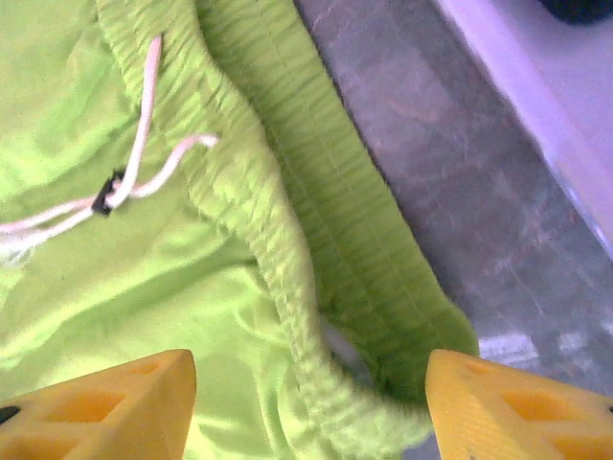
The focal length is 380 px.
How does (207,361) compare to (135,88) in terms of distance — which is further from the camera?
(207,361)

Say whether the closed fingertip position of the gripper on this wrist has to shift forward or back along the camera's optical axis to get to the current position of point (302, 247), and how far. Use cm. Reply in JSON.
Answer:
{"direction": "forward", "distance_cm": 4.9}

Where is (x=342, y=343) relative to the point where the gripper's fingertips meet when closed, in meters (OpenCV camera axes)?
(0.014, 0.016, 0.071)

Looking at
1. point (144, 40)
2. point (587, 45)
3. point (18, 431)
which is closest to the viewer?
point (18, 431)

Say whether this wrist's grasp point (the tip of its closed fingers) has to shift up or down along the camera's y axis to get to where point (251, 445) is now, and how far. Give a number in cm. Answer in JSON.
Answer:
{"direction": "down", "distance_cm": 8.5}

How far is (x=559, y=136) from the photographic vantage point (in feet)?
0.41

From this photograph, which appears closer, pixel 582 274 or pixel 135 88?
pixel 582 274

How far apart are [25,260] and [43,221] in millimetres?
35

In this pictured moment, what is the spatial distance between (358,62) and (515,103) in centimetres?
6.0

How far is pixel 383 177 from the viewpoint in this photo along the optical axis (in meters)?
0.16

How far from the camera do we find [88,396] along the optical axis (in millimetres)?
71

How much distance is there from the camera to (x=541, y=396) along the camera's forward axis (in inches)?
2.75

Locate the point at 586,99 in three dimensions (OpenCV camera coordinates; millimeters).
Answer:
(93, -43, 125)

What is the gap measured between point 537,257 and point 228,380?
0.545 feet

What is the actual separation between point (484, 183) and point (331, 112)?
6.7 cm

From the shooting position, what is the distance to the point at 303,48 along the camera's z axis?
155 mm

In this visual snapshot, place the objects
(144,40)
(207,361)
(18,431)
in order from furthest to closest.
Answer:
(207,361) → (144,40) → (18,431)

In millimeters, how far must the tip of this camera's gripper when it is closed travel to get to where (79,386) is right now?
50

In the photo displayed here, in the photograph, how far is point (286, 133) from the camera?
165mm

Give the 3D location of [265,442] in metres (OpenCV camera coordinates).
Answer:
(-0.024, 0.118, 0.204)

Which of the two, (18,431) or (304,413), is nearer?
(18,431)

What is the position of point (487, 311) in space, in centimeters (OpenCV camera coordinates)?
(7.3, 3.5, 15.3)

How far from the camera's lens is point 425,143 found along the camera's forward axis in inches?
5.80

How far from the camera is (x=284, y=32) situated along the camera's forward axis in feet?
0.51

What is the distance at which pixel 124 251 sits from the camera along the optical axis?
19.4 cm

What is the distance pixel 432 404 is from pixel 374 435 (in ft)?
0.17

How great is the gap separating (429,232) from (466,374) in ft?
0.28
